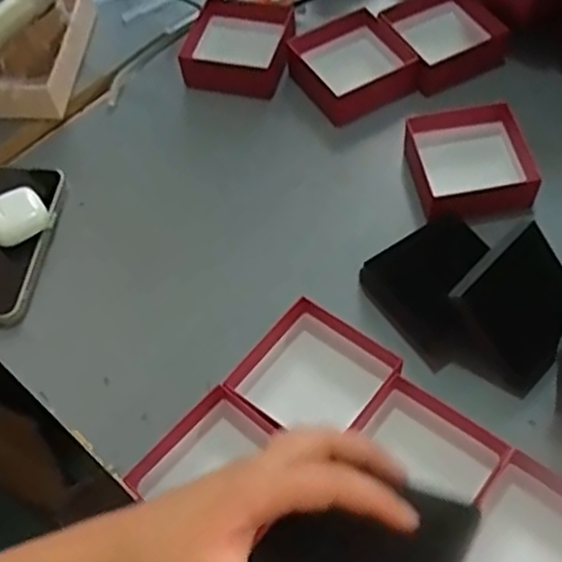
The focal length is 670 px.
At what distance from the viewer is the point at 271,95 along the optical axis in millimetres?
650

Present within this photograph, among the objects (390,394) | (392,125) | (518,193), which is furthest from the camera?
(392,125)

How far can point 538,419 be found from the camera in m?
0.452

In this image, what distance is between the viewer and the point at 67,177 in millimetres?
607

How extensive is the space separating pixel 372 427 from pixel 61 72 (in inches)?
17.06

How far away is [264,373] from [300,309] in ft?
0.175

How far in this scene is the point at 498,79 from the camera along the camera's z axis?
62.6 cm

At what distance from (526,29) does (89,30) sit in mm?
428

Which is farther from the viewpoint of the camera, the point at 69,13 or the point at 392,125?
the point at 69,13

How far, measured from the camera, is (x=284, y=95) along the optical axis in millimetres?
646

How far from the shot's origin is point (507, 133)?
58.4 cm

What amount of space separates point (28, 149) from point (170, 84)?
0.486 feet

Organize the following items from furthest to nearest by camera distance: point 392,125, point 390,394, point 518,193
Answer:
point 392,125 > point 518,193 > point 390,394

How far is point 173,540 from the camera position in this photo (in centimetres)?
29.2

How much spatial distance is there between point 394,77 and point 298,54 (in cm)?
9.9

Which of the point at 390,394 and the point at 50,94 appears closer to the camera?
the point at 390,394

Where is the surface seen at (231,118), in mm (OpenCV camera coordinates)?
(-45, -150, 640)

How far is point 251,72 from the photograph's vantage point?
2.117ft

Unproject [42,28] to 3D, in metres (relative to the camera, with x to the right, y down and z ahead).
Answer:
(-0.221, -0.234, 0.658)

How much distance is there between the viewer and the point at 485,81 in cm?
62.3

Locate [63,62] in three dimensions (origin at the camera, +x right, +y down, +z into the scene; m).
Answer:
(-0.198, -0.198, 0.642)

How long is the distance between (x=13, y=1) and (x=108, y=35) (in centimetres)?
13.0
